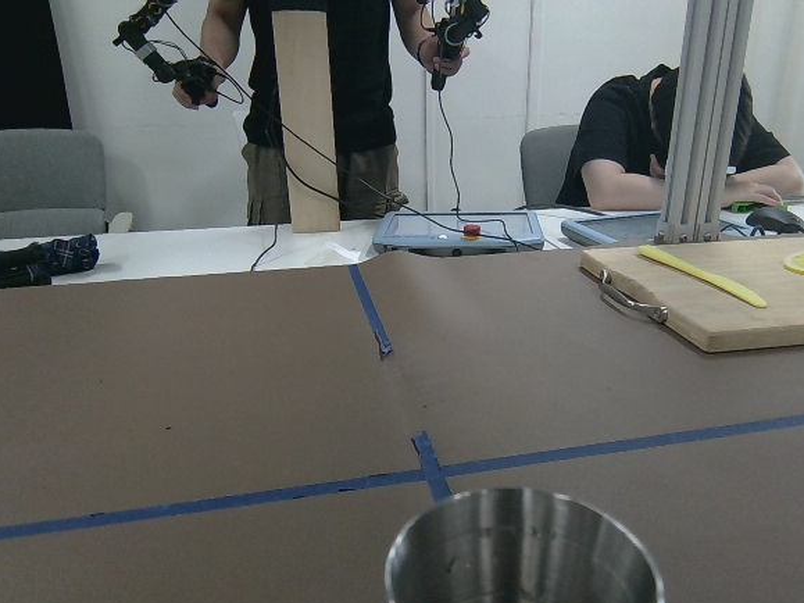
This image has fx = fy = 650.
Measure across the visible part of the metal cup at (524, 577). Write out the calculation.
Real span: about 5.8 cm
Endpoints: (385, 577), (660, 577)
Span in pixels = 660 - 385 = 275 px
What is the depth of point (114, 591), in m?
0.27
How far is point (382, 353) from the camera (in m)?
0.48
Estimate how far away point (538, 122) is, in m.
2.63
